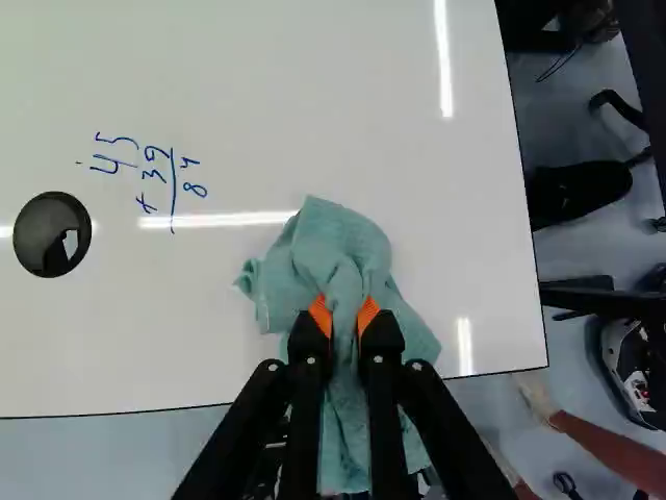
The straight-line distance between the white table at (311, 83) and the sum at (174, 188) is 18.2 centimetres.
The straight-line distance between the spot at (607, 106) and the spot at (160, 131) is 175.5 centimetres.
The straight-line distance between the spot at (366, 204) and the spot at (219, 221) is 15.4 centimetres.
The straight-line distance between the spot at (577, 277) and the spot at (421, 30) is 128.6 centimetres.
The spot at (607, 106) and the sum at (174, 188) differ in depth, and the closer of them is the sum at (174, 188).
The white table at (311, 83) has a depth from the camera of 26.5 centimetres.
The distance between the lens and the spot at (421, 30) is 27.2 centimetres.
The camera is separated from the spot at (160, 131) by 25.8 centimetres.
